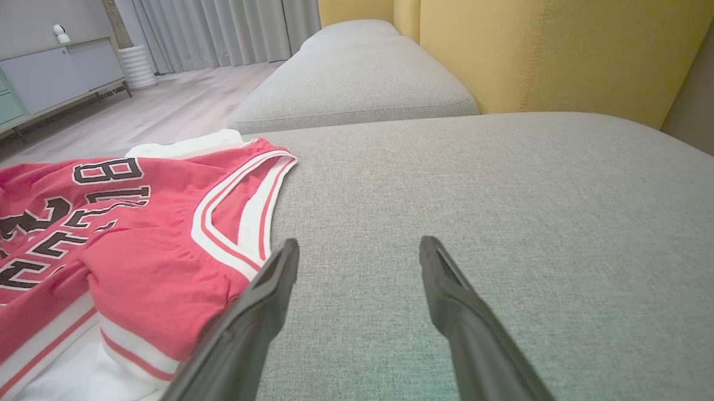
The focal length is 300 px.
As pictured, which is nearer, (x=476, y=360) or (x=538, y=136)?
(x=476, y=360)

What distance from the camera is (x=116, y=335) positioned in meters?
0.132

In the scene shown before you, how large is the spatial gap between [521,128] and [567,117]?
9.5cm

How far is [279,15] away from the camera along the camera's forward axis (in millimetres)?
3323

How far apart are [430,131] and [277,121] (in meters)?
0.384

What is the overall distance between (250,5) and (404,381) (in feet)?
13.042

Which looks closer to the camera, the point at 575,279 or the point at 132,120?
the point at 575,279

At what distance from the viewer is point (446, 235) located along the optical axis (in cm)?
21.0

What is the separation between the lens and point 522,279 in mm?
177

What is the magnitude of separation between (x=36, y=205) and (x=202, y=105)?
221.8cm

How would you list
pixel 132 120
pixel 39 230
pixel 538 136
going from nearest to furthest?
pixel 39 230, pixel 538 136, pixel 132 120

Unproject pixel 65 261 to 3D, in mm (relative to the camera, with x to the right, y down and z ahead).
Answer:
(-221, 46, 215)

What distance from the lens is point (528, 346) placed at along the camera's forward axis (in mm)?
147

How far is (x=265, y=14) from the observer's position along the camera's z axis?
10.859 feet

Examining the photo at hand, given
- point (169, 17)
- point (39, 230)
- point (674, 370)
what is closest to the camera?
point (674, 370)

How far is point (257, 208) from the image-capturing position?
240 millimetres

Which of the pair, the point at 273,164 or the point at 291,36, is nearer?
the point at 273,164

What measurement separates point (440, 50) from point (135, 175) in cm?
105.1

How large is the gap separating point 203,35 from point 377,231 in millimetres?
4074

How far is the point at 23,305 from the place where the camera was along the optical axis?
0.153 meters

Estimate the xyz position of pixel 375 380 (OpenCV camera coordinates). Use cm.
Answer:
(0.9, 8.8, 14.0)

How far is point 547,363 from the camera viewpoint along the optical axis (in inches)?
5.51

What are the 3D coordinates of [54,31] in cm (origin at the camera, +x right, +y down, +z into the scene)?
(-228.6, -129.1, 220.8)
